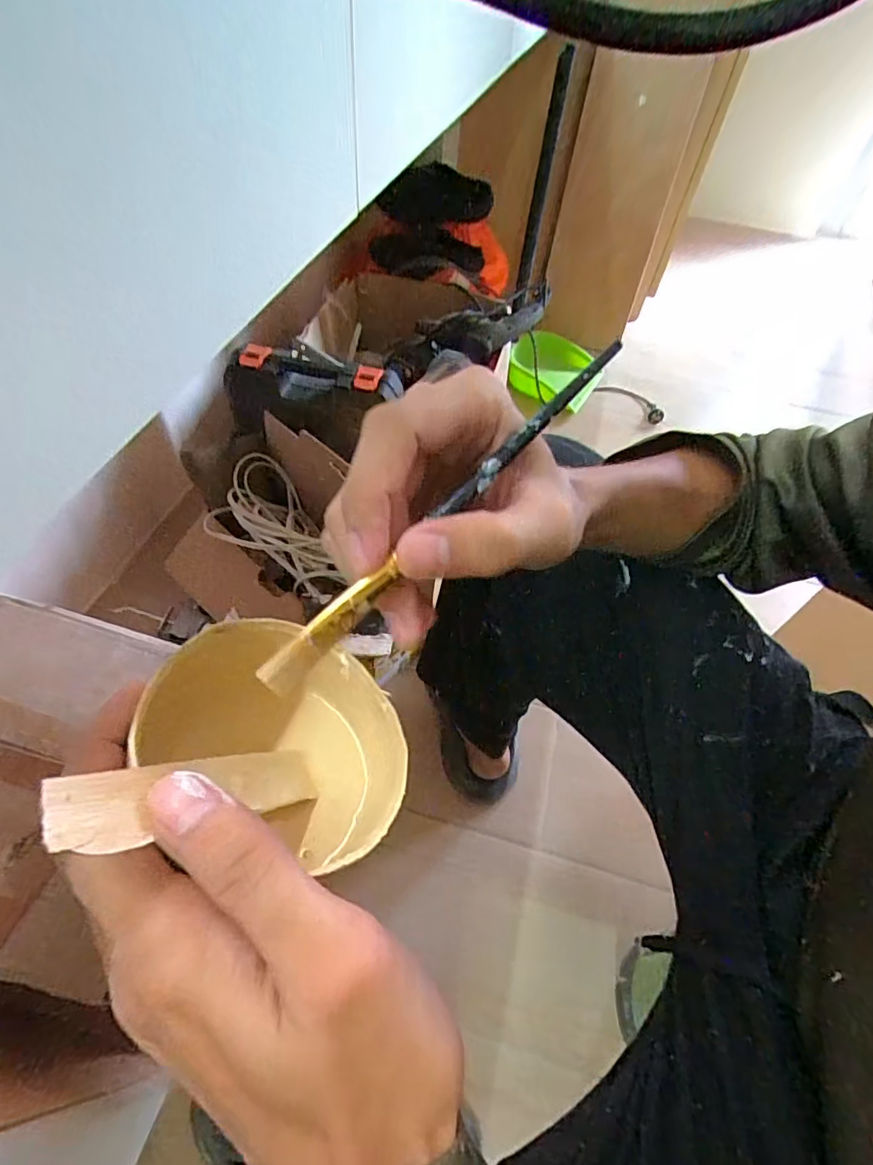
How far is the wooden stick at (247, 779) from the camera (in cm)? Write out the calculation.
Opposite edges: (40, 822), (315, 787)
True span across the line of sight ~ 8.0 cm
Apparent span = sqrt((315 - 40)**2 + (822 - 787)**2) = 277 px
Focal length ~ 550 px
Depth = focal length * true span / apparent span = 550 * 8.0 / 277 = 15.9 cm
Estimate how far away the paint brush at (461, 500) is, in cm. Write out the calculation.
Opposite edges: (266, 688), (614, 341)
True span across the line of sight ~ 15.8 cm
Apparent span = sqrt((614 - 266)**2 + (688 - 341)**2) = 491 px
Depth = focal length * true span / apparent span = 550 * 15.8 / 491 = 17.7 cm
